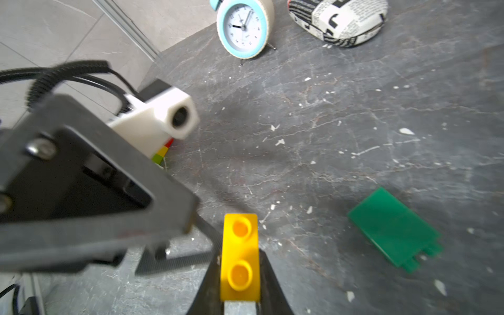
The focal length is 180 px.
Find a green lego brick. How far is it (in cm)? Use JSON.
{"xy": [392, 232], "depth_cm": 11.8}
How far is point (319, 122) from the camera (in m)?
0.20
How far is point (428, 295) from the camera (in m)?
0.11
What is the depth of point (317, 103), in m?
0.21
